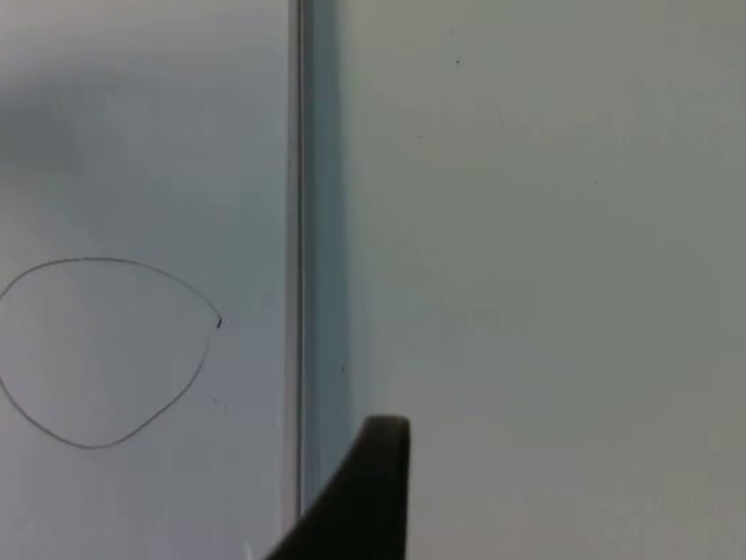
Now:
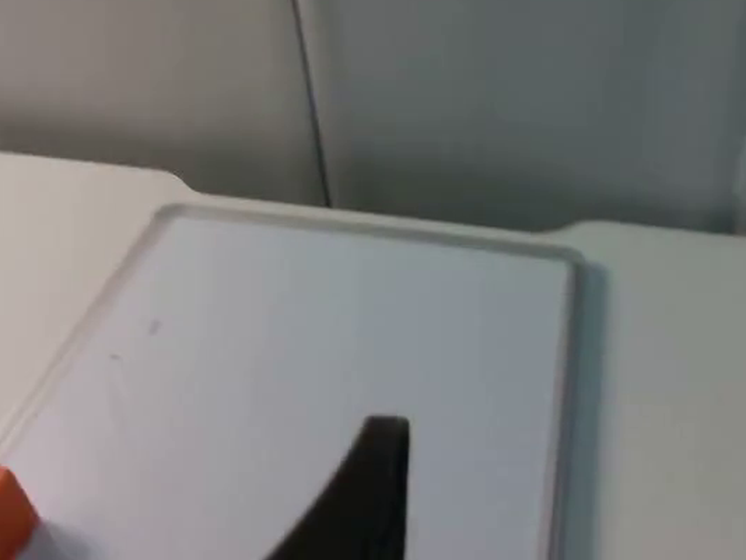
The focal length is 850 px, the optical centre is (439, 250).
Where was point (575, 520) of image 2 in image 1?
[335, 199]
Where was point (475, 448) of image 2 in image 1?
[218, 157]
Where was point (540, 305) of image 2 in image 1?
[269, 13]
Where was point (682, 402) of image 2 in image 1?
[427, 77]
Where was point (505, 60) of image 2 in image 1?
out of view
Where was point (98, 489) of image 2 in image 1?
out of view
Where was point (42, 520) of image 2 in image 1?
out of view
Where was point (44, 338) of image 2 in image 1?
out of view
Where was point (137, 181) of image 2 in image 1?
out of view
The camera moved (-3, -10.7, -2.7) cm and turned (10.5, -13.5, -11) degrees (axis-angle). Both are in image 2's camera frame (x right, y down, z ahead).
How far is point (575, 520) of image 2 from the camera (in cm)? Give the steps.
Same point in image 1: (335, 199)
Lens distortion: small
Without the rotation = (335, 199) rotated by (-10.5, 13.5, 11) degrees = (532, 355)
Disparity in y = 355 - 520 = -165 px
Pixels from centre = 355 - 250 = 105 px
Depth = (focal length * move down - pixels from centre * move ahead) / disparity = (850 * (-10.7) - 105 * (-2.7)) / (-165) = (-9095 - (-283.5)) / (-165) = -8811.5 / (-165) = 53.4 cm
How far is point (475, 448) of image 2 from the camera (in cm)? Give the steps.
Same point in image 1: (218, 157)
Lens distortion: small
Without the rotation = (218, 157) rotated by (-10.5, 13.5, 11) degrees = (429, 293)
Disparity in y = 293 - 448 = -155 px
Pixels from centre = 293 - 250 = 43 px
Depth = (focal length * move down - pixels from centre * move ahead) / disparity = (850 * (-10.7) - 43 * (-2.7)) / (-155) = (-9095 - (-116.1)) / (-155) = -8978.9 / (-155) = 57.9 cm
